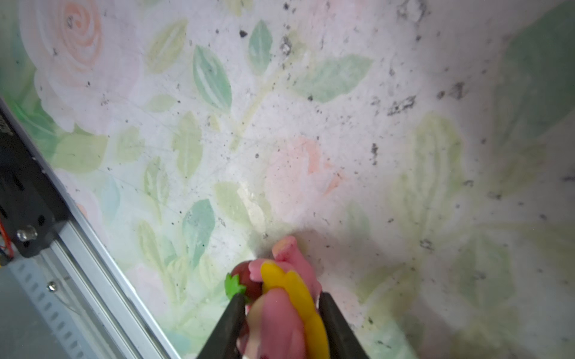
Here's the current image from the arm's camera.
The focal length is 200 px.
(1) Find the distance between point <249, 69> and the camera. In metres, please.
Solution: Approximately 0.109 metres.
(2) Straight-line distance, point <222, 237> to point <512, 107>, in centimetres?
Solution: About 15.4 centimetres.
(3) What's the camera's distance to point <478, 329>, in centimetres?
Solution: That's 10.0 centimetres.
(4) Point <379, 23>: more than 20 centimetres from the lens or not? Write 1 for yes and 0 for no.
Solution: 0
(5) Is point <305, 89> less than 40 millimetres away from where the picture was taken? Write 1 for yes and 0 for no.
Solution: 0
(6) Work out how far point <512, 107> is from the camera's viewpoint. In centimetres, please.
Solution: 8.3 centimetres.
